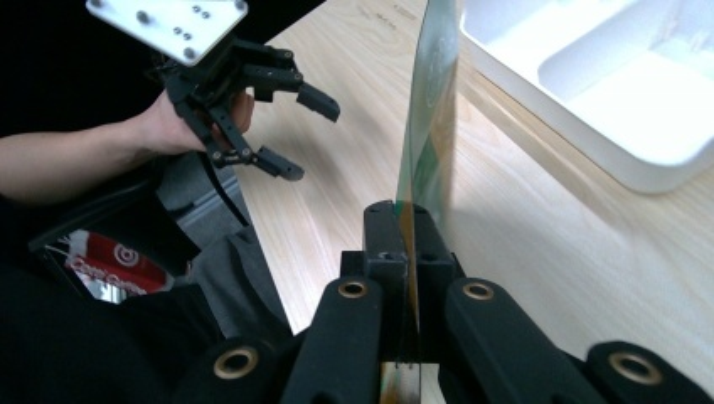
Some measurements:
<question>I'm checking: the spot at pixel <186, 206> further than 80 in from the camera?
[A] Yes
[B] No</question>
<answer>[B]</answer>
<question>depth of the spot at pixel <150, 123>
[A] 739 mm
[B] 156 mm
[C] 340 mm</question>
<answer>[C]</answer>
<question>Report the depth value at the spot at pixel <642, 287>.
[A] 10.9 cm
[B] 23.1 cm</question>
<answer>[B]</answer>
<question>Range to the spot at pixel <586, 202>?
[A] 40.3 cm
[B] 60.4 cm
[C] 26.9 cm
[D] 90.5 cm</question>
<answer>[C]</answer>
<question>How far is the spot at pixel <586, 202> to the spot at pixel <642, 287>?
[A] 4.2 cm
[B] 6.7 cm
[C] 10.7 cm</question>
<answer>[B]</answer>
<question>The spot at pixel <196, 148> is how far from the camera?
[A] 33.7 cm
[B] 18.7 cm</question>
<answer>[A]</answer>
